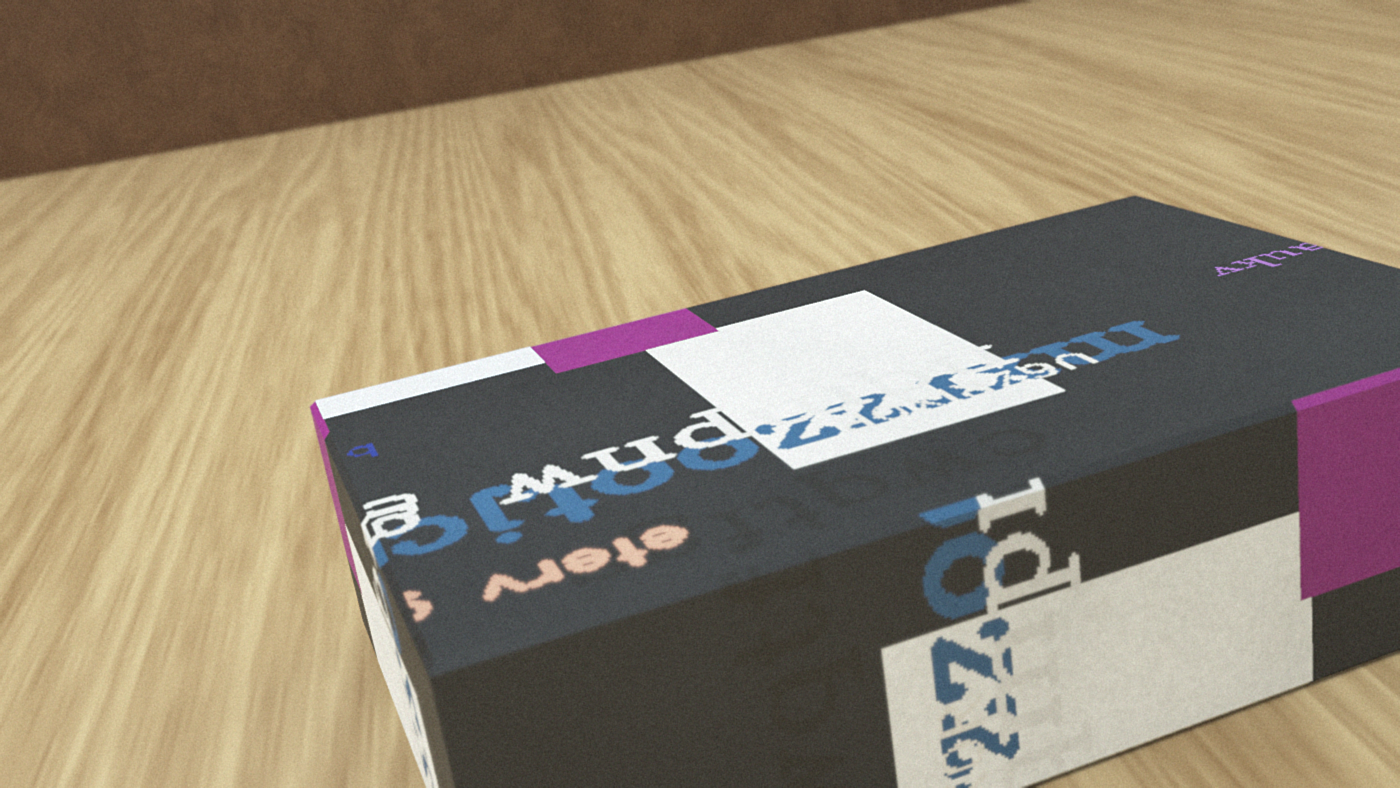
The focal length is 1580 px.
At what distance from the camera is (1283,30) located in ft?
1.643

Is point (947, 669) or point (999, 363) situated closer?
point (947, 669)

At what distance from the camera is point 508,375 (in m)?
0.191

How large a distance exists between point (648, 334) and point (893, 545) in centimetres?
6.8

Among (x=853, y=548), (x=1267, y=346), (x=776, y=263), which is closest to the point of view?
(x=853, y=548)

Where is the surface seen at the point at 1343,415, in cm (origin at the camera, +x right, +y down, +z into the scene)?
(6.2, 0.2, 15.2)

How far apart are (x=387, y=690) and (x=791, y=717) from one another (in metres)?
0.067

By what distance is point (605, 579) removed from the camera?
0.136 metres

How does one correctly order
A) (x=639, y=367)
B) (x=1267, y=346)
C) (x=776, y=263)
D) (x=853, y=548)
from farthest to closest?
1. (x=776, y=263)
2. (x=639, y=367)
3. (x=1267, y=346)
4. (x=853, y=548)

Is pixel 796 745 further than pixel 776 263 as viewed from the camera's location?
No

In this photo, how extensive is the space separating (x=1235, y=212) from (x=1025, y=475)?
200mm

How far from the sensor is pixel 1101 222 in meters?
0.215

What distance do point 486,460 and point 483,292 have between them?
0.186 meters

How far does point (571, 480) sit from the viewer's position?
157 millimetres

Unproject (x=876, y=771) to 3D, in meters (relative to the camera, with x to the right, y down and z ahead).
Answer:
(0.016, 0.034, 0.144)

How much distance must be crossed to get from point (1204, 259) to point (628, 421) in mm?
76

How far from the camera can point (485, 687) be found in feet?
0.419

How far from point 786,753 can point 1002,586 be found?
0.97 inches

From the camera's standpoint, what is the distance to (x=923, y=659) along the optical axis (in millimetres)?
142

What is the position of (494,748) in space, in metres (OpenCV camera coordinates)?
(-0.017, 0.029, 0.130)

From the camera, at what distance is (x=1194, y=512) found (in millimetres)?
148

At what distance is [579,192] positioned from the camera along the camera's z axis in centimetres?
42.9

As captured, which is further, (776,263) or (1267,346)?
(776,263)
